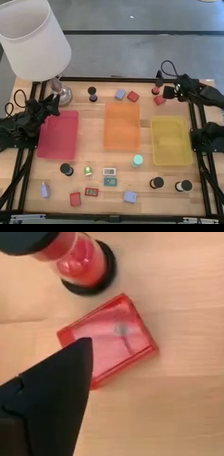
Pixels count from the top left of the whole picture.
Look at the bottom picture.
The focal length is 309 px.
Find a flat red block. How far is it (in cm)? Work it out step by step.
Location: (108, 340)
Endpoints: (90, 312), (124, 368)
Size in pixels = √((124 − 90)² + (368 − 312)²) = 66 px
True size ≈ 4.4 cm
Distance from the camera = focal length × true size ÷ size in pixels = 309 × 4.4 ÷ 66 = 20.6 cm
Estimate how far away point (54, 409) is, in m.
0.072
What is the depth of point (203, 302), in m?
0.221
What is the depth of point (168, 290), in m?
0.229
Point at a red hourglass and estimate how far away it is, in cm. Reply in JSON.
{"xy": [46, 234], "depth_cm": 14.5}
